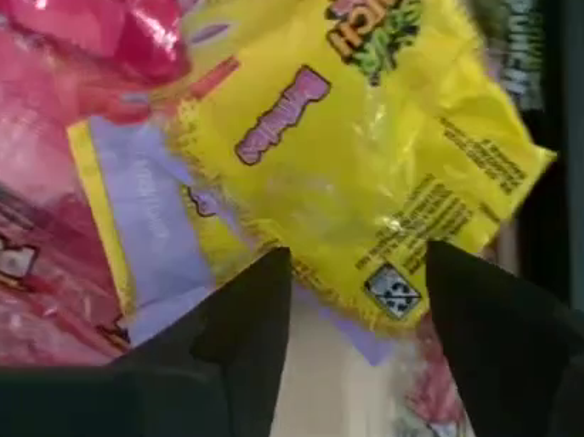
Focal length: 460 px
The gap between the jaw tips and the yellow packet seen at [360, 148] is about 1 inch.
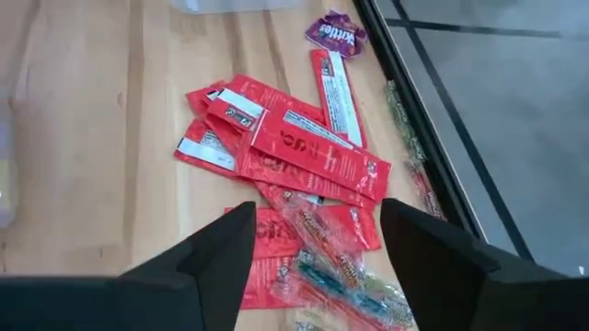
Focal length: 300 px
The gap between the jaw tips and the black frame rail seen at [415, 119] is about 12 inches.
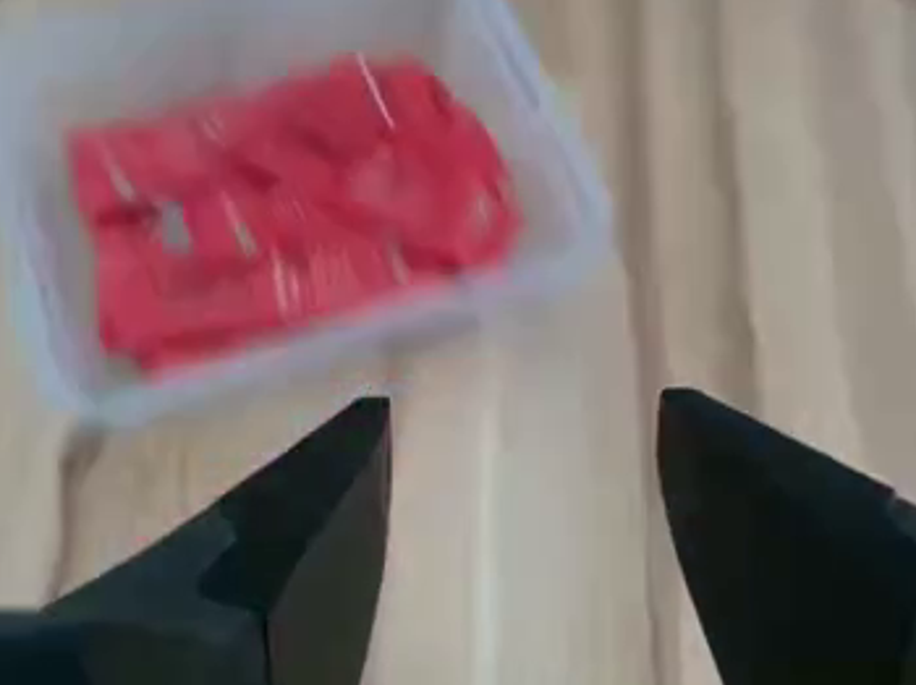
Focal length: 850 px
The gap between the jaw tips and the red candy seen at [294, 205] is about 12 inches.
